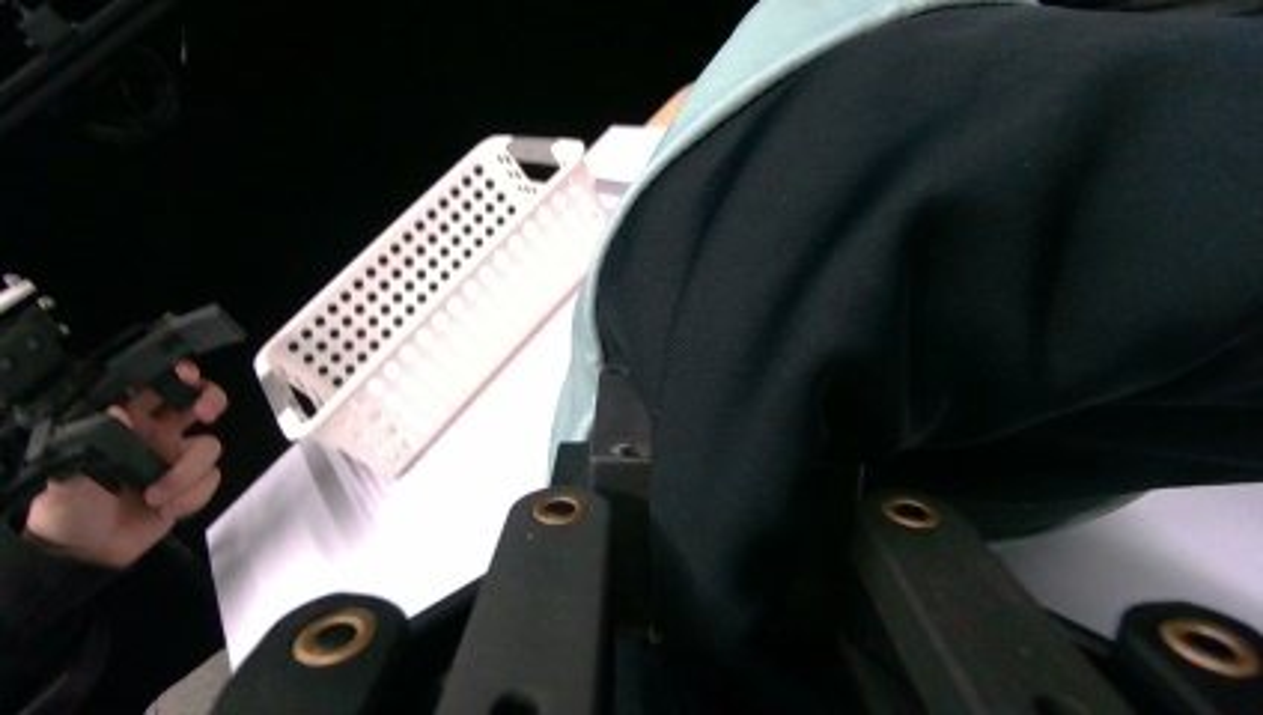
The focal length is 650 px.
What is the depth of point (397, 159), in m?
1.194
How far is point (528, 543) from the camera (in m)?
0.066
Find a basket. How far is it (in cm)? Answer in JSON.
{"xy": [373, 364], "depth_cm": 39.0}
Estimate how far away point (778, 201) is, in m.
0.071
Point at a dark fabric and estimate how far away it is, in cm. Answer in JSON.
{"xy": [930, 284], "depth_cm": 6.8}
